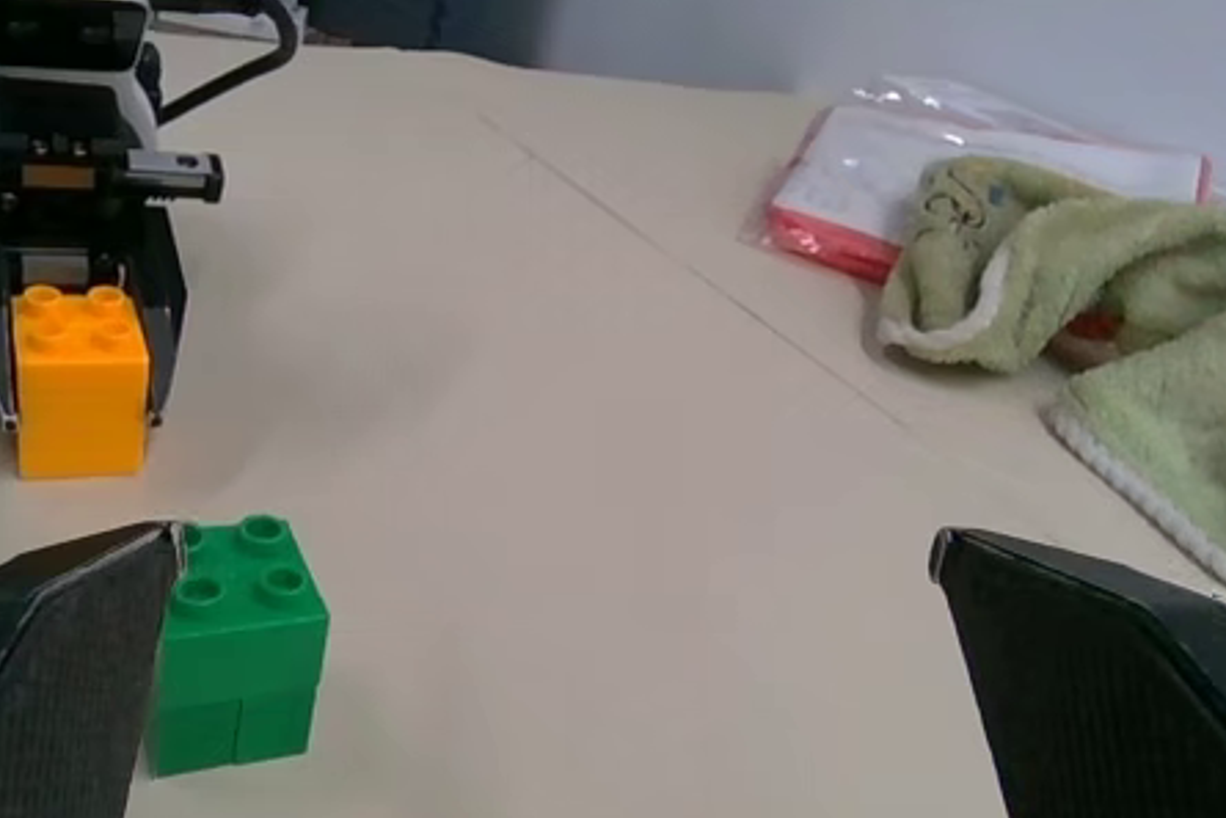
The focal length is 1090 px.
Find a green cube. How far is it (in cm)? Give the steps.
Position in the image: (246, 623)
Edge pixels: (227, 761), (260, 516)
Size in pixels = √((260 - 227)² + (761 - 516)²) = 247 px
True size ≈ 4.9 cm
Distance = focal length · true size / size in pixels = 1090 · 4.9 / 247 = 21.6 cm
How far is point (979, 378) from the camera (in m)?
0.485
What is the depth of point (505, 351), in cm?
39.9
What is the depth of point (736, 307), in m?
0.492
